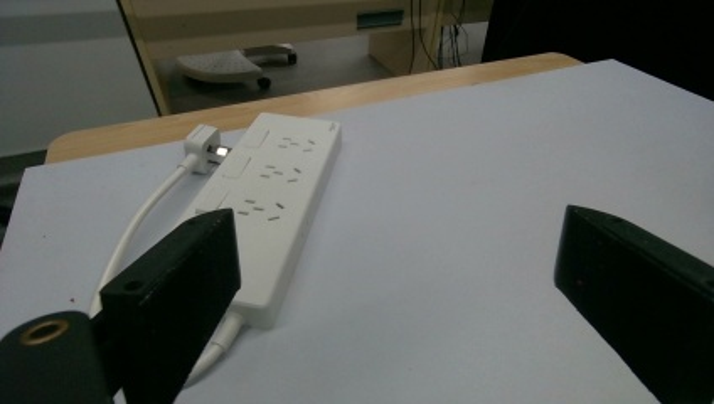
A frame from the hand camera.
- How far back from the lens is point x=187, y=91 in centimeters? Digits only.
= 171.0
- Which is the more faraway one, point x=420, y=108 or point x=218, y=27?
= point x=218, y=27
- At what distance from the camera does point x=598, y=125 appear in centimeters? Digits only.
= 43.7
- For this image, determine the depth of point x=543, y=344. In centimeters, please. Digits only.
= 22.9
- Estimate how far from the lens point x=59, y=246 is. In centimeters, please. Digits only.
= 26.7
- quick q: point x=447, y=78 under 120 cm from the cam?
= yes
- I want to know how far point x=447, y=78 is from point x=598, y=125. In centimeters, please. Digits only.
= 22.1
